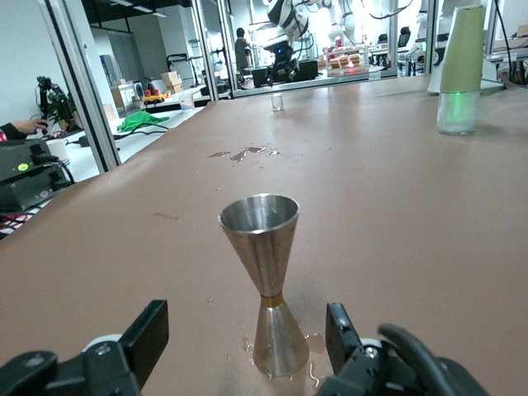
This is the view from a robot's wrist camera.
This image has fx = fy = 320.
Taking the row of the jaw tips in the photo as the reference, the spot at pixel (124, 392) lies below it.
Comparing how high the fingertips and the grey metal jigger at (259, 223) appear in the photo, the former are lower.
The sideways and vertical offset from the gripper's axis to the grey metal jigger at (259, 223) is 1 cm to the right and 5 cm up.
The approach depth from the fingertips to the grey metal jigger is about 4 cm.
